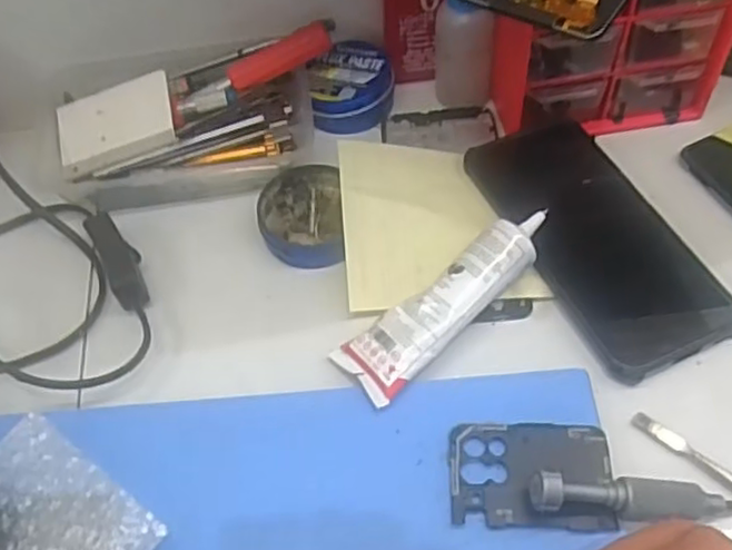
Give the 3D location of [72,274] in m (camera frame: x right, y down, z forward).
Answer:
(-0.168, 0.000, 0.420)

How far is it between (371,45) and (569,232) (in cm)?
19.0

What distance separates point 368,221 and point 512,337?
0.100 metres

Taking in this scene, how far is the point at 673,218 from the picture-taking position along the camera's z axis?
41.0 centimetres

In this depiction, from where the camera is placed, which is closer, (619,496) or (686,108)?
(619,496)

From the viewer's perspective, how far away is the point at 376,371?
1.165ft

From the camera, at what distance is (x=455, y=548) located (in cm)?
31.4

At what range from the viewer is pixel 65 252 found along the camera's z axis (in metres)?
0.427

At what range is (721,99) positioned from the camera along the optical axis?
1.518 ft

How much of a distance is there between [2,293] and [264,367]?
0.163m

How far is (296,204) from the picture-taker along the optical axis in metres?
0.427

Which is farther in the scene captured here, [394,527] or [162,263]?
[162,263]

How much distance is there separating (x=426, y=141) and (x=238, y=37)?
0.481 ft

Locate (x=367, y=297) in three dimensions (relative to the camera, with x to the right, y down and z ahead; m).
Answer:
(0.001, 0.012, 0.390)

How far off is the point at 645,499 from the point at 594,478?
2.5 centimetres

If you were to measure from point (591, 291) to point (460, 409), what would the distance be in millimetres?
95

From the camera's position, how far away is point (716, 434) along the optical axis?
0.339m

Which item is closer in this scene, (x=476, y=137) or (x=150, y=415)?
(x=150, y=415)

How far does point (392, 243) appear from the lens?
0.402 m

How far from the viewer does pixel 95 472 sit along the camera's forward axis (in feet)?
1.070

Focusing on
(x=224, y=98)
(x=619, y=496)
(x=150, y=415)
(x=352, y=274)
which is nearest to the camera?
(x=619, y=496)

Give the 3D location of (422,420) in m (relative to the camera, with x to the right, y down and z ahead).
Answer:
(0.027, 0.069, 0.347)

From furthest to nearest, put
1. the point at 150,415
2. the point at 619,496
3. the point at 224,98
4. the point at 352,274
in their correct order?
the point at 224,98
the point at 352,274
the point at 150,415
the point at 619,496
